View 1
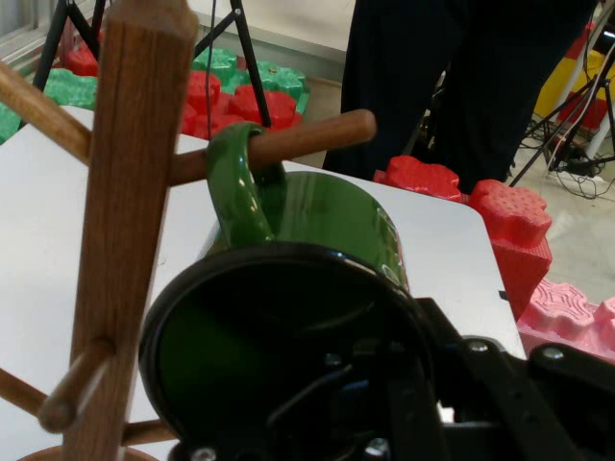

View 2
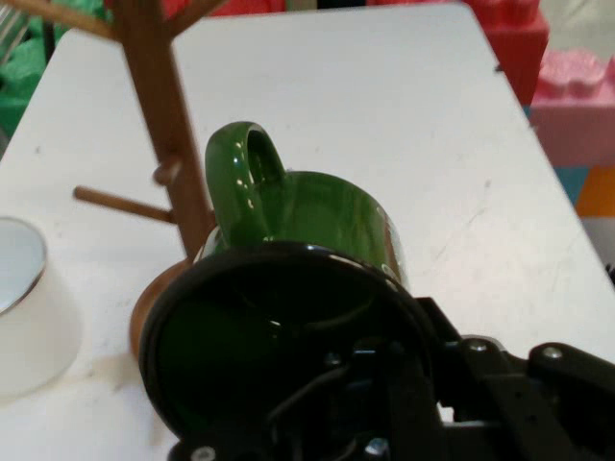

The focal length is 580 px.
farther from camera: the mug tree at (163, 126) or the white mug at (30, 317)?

The white mug.

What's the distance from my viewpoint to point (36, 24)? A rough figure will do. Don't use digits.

One hundred centimetres.

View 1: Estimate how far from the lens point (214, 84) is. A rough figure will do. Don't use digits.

One hundred eleven centimetres.

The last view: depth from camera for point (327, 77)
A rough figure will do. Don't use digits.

Seventy-six centimetres.

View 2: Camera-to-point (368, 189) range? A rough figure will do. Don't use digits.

Sixty-one centimetres.

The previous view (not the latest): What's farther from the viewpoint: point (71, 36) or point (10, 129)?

Point (71, 36).

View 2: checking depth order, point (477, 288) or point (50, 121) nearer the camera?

Point (477, 288).

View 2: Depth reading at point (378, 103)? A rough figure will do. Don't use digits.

Seventy-one centimetres.

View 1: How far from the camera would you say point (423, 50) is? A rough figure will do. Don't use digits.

Ninety-five centimetres.

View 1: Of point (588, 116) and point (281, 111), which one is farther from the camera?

Point (588, 116).

